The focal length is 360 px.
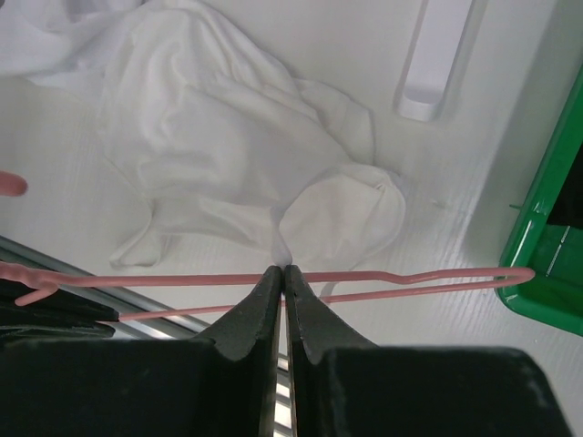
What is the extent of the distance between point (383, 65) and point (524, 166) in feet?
0.432

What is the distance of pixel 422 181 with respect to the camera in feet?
0.934

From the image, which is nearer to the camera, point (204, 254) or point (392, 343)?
point (392, 343)

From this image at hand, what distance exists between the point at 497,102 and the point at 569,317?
0.511 ft

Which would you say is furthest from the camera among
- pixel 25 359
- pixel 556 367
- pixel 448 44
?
pixel 556 367

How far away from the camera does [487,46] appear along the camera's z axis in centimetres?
26.1

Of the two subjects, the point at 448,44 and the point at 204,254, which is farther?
the point at 204,254

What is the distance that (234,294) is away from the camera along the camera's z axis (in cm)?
34.5

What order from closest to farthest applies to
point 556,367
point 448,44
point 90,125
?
1. point 448,44
2. point 556,367
3. point 90,125

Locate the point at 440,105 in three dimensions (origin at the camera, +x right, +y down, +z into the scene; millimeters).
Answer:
(115, -90, 274)

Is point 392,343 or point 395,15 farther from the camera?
point 392,343

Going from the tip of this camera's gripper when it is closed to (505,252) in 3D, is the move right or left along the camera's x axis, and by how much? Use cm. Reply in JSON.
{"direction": "right", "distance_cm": 14.4}

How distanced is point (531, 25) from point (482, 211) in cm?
13.7

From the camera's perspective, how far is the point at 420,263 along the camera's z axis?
292 mm

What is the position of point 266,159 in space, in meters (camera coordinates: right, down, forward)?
(-0.022, -0.055, 0.319)

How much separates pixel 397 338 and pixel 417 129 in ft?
0.572

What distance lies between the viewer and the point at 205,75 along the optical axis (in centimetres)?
32.3

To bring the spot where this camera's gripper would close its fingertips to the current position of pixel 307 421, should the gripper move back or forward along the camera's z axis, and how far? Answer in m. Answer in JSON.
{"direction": "back", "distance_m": 0.096}

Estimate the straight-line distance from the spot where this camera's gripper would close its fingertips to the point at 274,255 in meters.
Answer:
0.175

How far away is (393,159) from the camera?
289 mm

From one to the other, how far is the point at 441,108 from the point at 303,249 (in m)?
0.160

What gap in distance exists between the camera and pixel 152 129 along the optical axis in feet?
1.144

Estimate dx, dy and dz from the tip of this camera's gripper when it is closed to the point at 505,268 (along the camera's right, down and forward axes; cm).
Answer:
(13.6, 0.9, 7.0)

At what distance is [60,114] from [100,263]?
166mm

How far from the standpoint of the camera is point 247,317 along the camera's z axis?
0.088 m

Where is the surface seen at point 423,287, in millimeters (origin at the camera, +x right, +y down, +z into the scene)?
(109, 54, 294)

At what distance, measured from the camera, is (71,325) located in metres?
0.181
